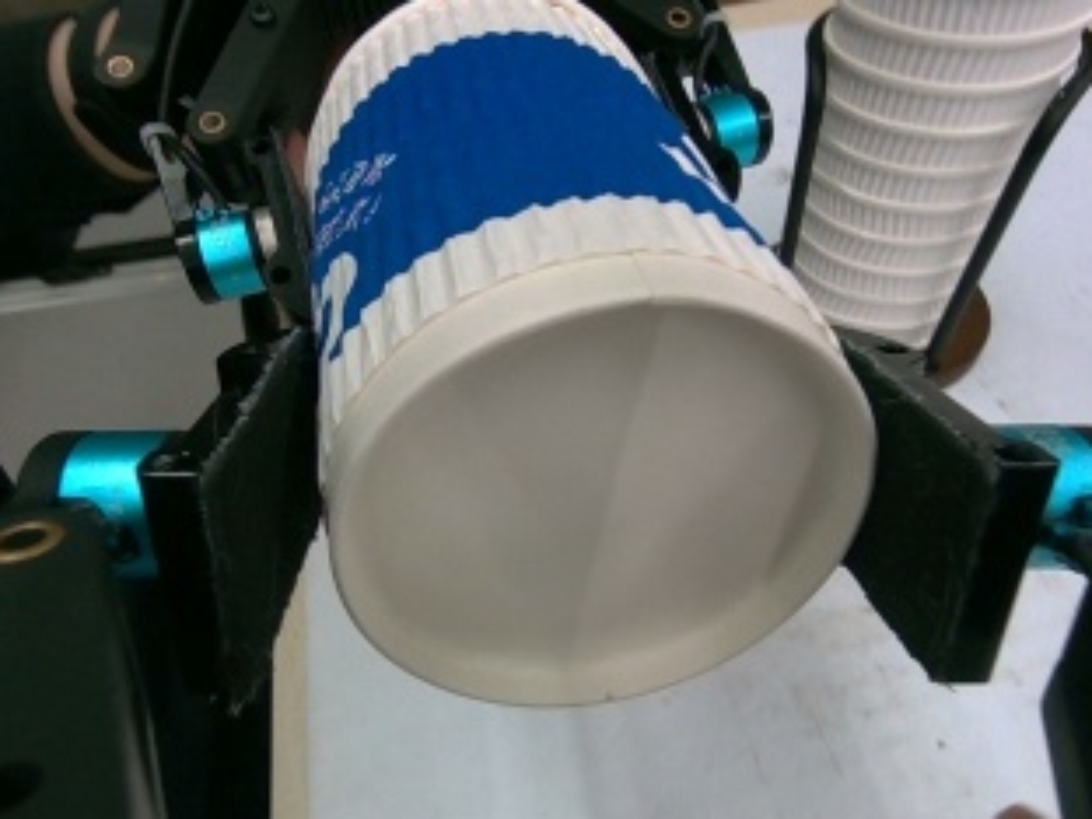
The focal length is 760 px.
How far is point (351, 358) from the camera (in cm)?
8.0
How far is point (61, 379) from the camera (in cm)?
143.1
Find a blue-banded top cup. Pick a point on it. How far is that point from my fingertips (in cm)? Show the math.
Where the fingertips would meet: pixel (561, 463), depth ≈ 11.2 cm
Blue-banded top cup: pixel (596, 421), depth ≈ 7.8 cm
Ahead = object depth - fingertip depth = 7.8 - 11.2 = -3.4 cm
Right of the fingertips ≈ 0.1 cm
Down from the fingertips ≈ -0.6 cm
Total distance = sqrt(ahead^2 + right^2 + down^2) = sqrt((-3.4)^2 + 0.1^2 + (-0.6)^2) = 3.5 cm
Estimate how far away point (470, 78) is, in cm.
9.7
